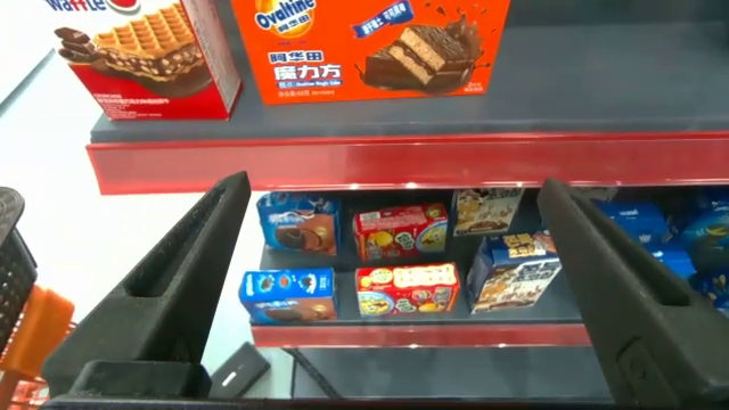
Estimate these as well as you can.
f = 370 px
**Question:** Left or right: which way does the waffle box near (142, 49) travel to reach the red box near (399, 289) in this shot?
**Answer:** right

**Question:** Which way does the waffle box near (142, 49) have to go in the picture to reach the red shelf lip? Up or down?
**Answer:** down

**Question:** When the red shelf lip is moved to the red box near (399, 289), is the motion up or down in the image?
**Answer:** down

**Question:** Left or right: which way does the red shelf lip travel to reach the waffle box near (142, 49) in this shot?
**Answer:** left

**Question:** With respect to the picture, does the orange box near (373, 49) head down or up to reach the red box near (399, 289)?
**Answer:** down

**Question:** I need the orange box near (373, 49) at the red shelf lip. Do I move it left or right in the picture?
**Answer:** right

